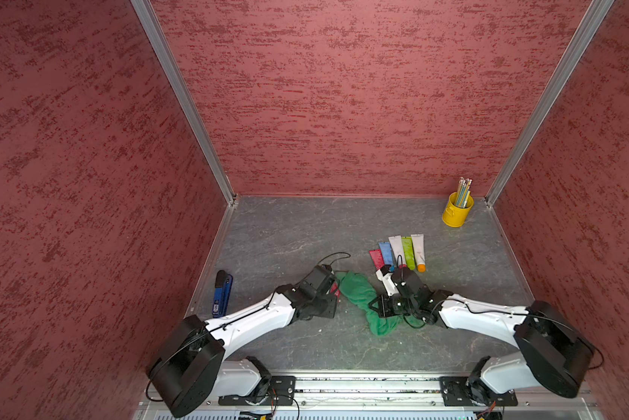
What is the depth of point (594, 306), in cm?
74.8
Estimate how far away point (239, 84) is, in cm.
88.2
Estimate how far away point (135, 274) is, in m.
0.716
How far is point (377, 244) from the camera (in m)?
1.068
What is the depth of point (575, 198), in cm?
81.1
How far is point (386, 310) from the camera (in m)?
0.769
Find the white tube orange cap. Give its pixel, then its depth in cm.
(418, 241), 107.8 cm
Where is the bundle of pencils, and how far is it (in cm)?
(463, 189), 105.9 cm
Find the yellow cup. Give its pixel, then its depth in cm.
(454, 215), 108.1 cm
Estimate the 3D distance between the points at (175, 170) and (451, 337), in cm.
102.8
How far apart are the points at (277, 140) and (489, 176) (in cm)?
90.1
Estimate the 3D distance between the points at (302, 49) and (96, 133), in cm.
55.7
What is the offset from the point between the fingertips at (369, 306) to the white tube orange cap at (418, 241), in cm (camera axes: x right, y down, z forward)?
20.9, -19.2, 21.6
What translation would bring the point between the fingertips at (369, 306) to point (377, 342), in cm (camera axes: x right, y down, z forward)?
2.3, 10.3, -2.3
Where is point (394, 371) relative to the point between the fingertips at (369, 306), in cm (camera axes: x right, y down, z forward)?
6.7, 16.8, -7.1
